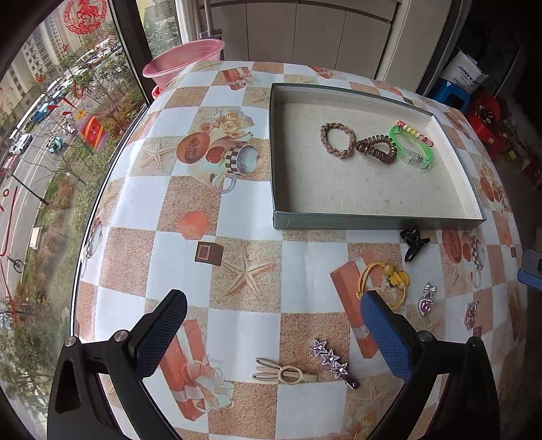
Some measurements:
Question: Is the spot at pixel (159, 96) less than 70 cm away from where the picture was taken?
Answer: Yes.

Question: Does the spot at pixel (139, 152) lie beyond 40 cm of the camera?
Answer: No.

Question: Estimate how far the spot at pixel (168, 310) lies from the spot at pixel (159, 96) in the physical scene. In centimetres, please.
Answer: 38.6 cm.

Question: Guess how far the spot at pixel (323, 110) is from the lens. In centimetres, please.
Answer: 26.5 cm.

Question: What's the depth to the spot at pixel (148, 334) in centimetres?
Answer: 6.6 cm.

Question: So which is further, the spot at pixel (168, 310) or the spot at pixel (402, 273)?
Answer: The spot at pixel (402, 273).

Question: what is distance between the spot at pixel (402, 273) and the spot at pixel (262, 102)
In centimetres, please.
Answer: 29.2 cm.

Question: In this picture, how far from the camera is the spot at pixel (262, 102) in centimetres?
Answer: 27.1 cm.

